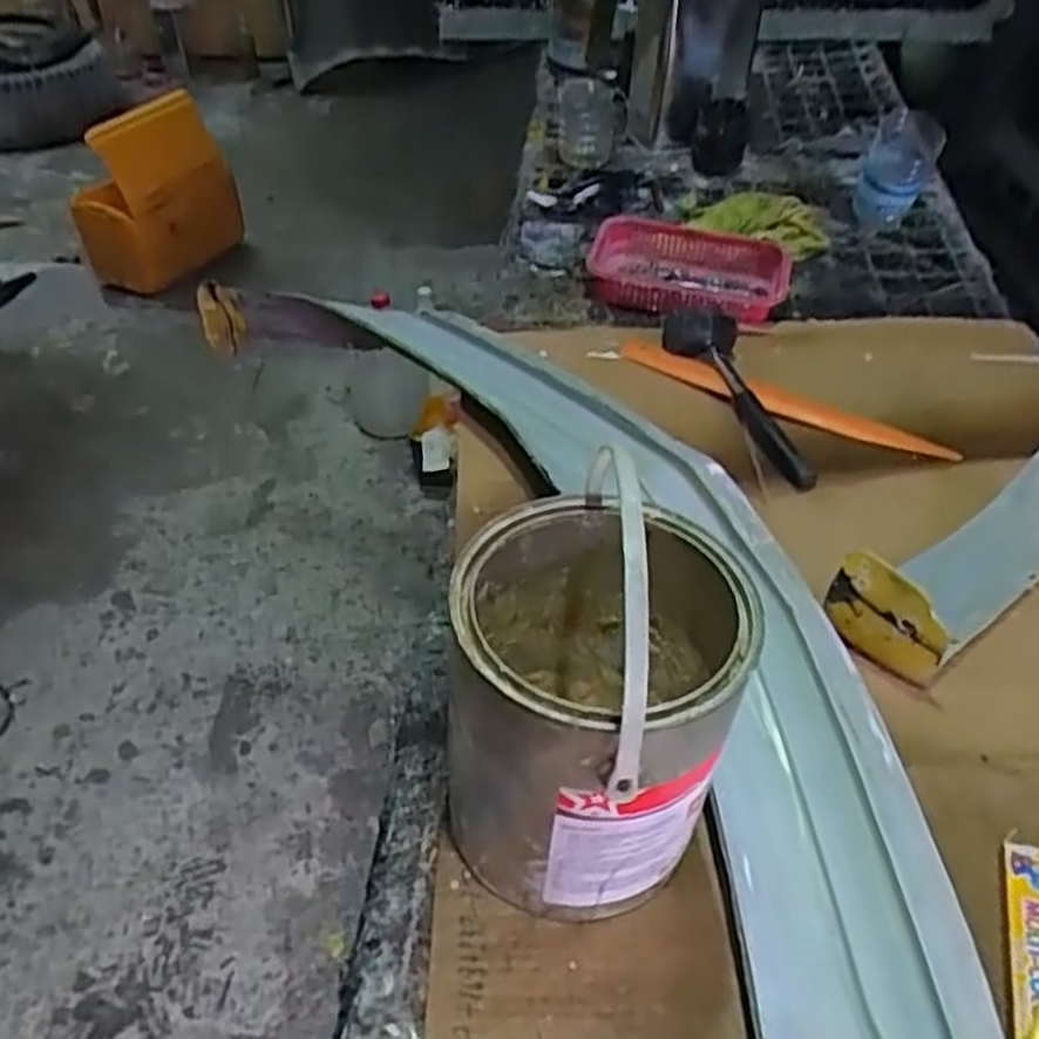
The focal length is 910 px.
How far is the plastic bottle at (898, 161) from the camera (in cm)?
118.4
